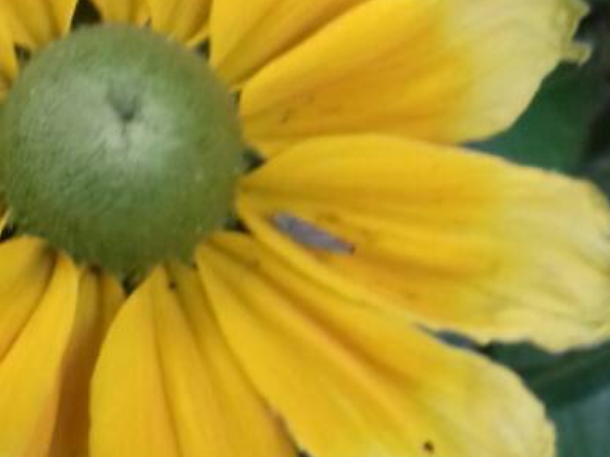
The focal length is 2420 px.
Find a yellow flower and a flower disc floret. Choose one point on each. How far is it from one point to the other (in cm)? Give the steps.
Yellow flower: pixel (120, 167), depth: about 22.0 cm
Flower disc floret: pixel (117, 147), depth: about 22.0 cm
Offset in the image plane: about 0.2 cm
Depth offset = 22.0 - 22.0 = 0.0 cm
Total distance = sqrt(offset in the image plane^2 + depth offset^2) = sqrt(0.2^2 + 0.0^2) = 0.2 cm
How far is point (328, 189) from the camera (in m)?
0.229
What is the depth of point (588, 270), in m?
0.225
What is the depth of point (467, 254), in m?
0.224
